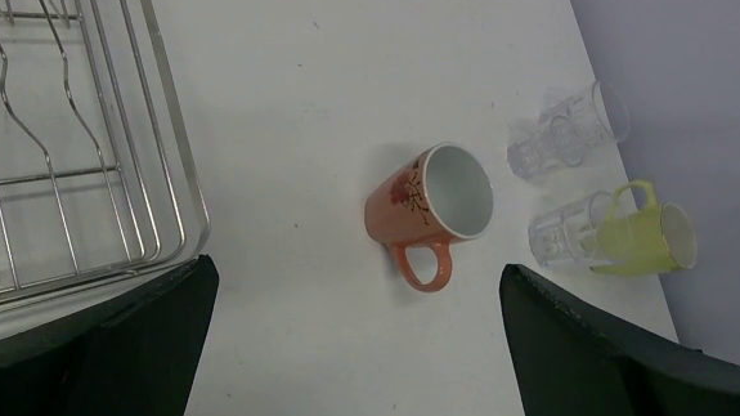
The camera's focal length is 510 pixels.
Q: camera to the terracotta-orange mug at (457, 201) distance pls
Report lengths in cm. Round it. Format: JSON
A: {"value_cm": 45}
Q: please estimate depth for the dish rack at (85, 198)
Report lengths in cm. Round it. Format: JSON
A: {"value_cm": 34}
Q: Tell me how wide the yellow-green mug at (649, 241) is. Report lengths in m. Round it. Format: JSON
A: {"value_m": 0.12}
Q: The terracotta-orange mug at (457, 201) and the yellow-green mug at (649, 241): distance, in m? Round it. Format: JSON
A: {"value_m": 0.29}
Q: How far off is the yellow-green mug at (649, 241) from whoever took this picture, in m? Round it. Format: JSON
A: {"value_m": 0.59}
